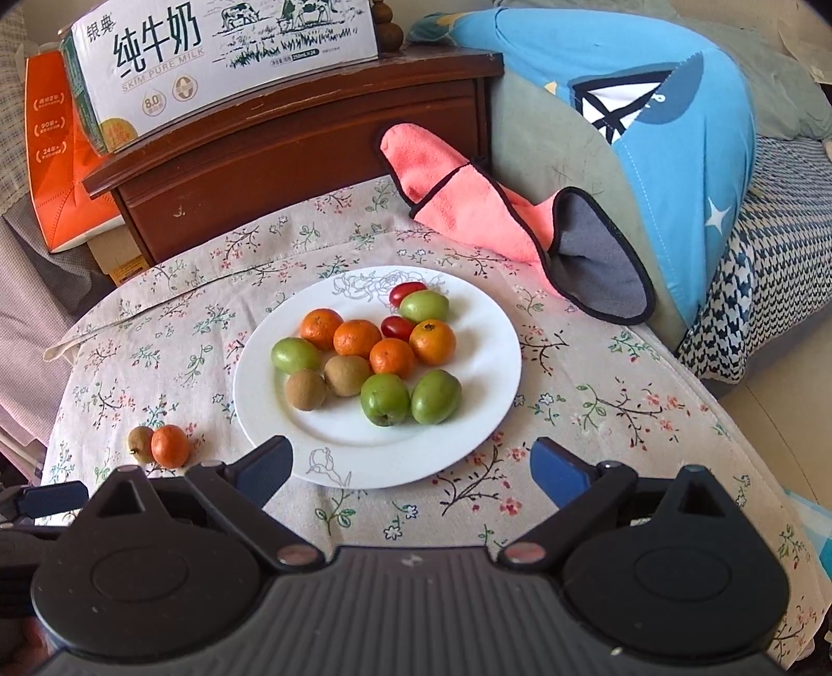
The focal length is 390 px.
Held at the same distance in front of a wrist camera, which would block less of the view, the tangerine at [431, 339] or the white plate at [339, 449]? the tangerine
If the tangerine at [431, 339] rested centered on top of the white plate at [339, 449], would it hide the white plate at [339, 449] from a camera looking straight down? no
